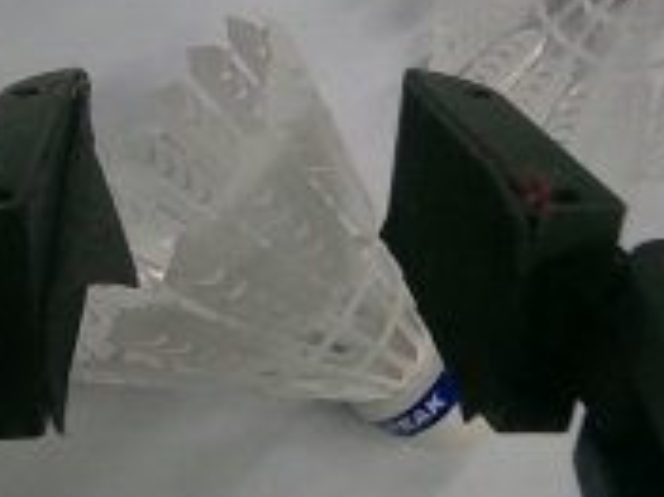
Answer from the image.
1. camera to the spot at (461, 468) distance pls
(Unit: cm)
16.6 centimetres
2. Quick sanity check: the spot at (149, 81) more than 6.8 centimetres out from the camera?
Yes
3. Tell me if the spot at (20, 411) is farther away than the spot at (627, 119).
No
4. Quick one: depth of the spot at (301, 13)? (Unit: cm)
17.4 centimetres
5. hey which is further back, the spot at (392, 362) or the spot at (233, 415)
The spot at (233, 415)
